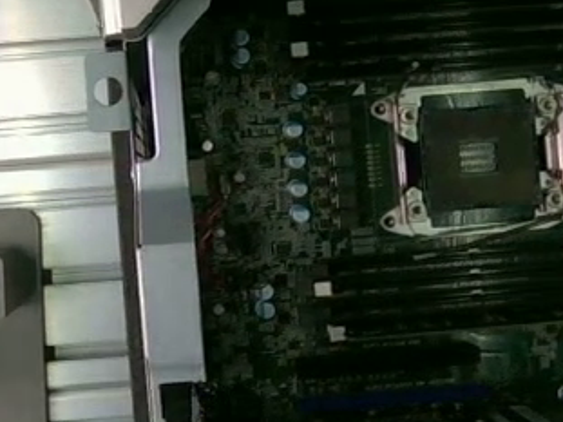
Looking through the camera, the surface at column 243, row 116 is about 35.5 centimetres away.
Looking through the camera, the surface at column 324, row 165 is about 36.2 centimetres away.
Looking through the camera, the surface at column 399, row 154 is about 36.5 centimetres away.
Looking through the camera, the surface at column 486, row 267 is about 37.5 centimetres away.
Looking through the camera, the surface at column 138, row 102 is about 21.6 centimetres away.
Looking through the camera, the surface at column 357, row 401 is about 36.4 centimetres away.
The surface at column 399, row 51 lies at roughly 36.5 centimetres from the camera.
